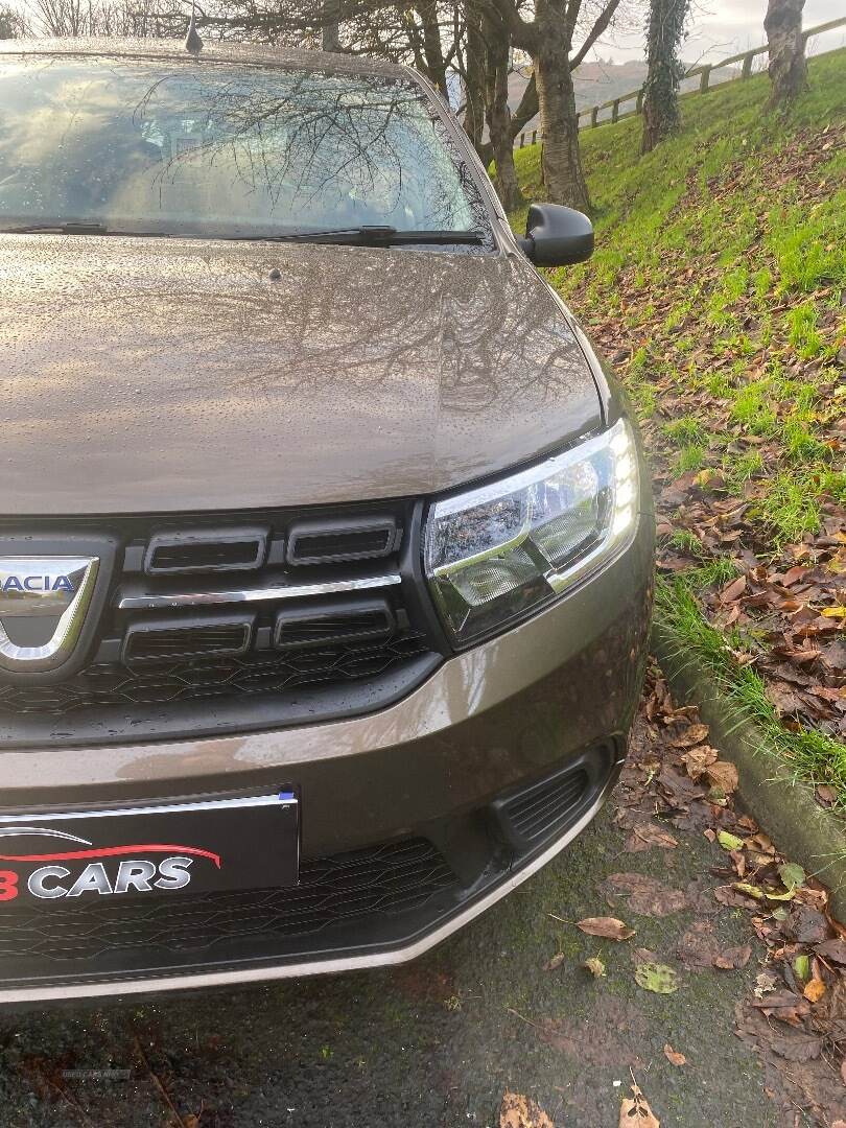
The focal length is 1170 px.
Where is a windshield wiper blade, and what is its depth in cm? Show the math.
Location: (371, 237)
Edges: (248, 237), (479, 237)
Span in pixels = 479 - 248 = 231 px
Physical span: about 56.2 cm
Depth = focal length * physical span / span in pixels = 1170 * 56.2 / 231 = 284.6 cm
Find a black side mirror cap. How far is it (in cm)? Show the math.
Location: (558, 236)
Edges: (525, 229), (592, 242)
Span in pixels = sqrt((592 - 525)^2 + (242 - 229)^2) = 68 px
Physical span: about 18.9 cm
Depth = focal length * physical span / span in pixels = 1170 * 18.9 / 68 = 325.2 cm
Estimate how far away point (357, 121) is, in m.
3.157
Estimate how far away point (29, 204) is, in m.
2.808
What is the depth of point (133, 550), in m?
1.907
